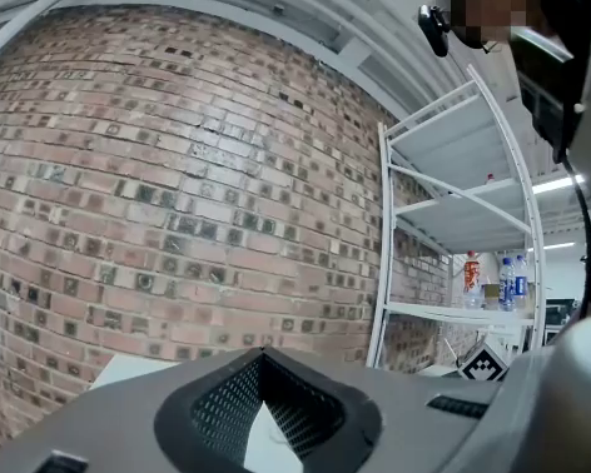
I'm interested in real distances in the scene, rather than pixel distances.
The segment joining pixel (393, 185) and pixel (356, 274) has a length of 24.2 inches.
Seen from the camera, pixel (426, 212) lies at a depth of 31.3 inches.
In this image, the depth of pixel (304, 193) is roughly 28.1 inches.
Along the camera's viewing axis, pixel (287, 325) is 23.3 inches out.
